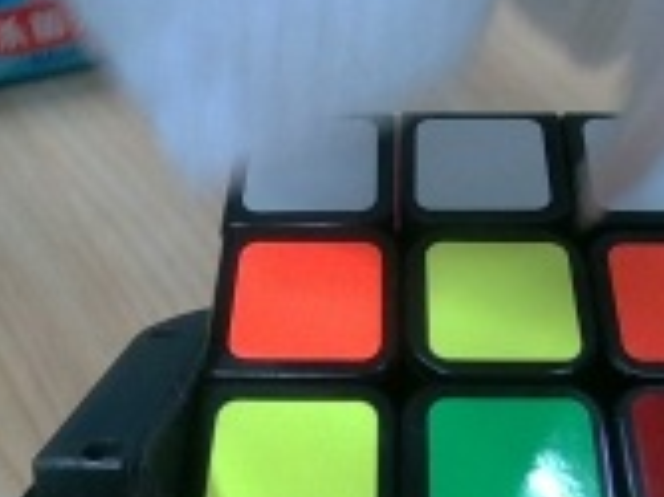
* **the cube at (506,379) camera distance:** 0.082 m
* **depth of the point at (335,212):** 0.095 m
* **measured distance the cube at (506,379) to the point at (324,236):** 0.025 m
